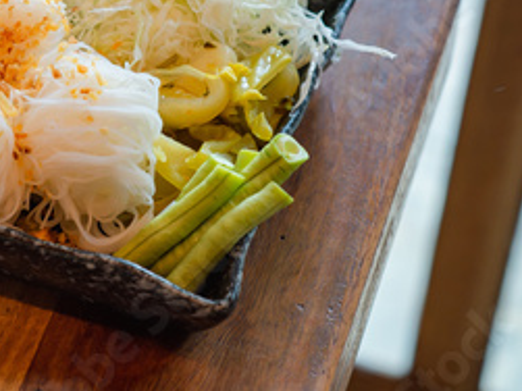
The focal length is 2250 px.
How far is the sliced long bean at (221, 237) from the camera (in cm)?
80.8
